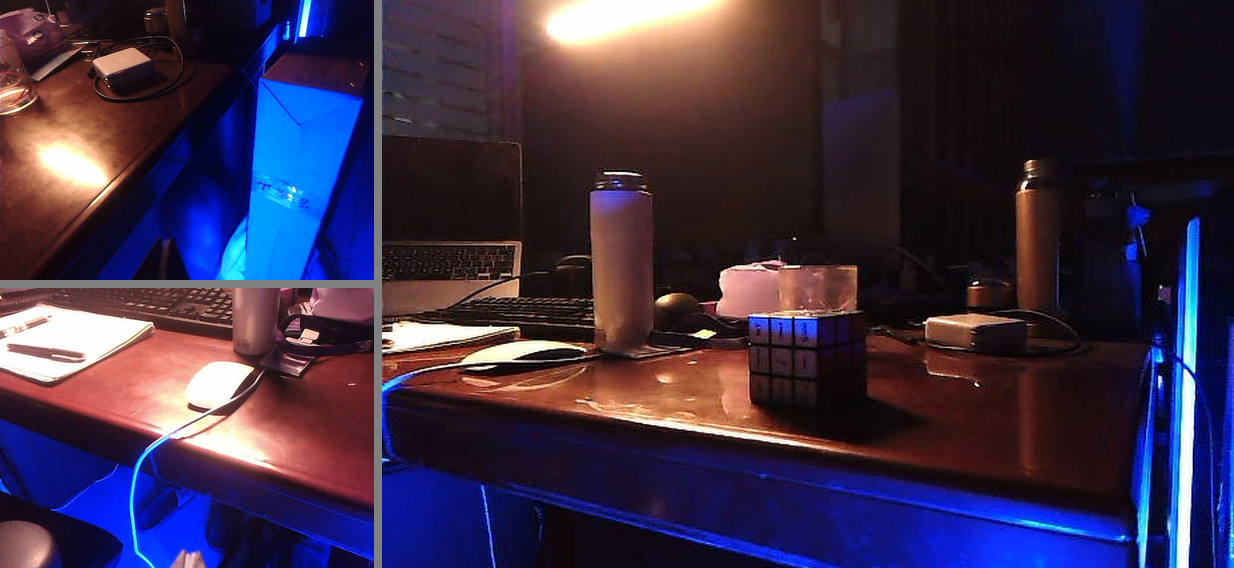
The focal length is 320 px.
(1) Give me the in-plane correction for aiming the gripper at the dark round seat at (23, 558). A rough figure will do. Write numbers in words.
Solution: left by eighteen centimetres; down by seventeen centimetres
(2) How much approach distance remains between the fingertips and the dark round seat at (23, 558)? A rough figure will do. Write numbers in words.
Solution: fourteen centimetres
